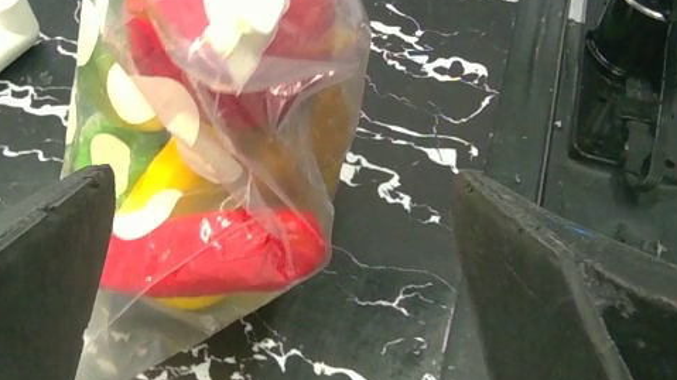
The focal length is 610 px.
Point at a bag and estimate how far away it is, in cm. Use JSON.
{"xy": [224, 40], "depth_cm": 17.0}
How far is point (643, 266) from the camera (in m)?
0.087
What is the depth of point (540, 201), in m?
0.359
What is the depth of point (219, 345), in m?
0.305
